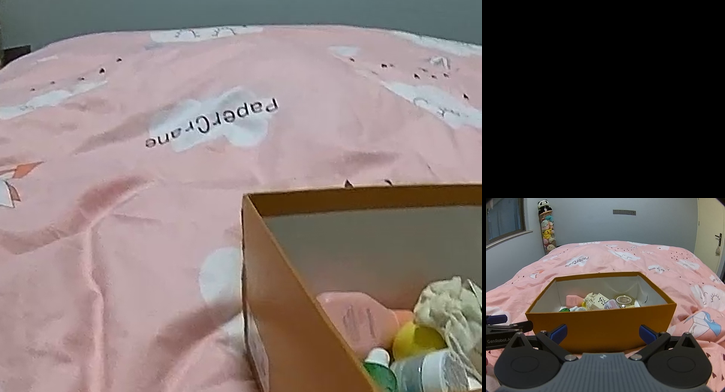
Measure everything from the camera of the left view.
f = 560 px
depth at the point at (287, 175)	62 centimetres
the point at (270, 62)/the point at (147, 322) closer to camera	The point at (147, 322)
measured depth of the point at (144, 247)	42 centimetres
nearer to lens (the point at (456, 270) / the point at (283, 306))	The point at (283, 306)
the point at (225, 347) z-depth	36 centimetres
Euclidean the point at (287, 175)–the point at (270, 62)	23 centimetres
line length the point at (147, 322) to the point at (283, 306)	15 centimetres
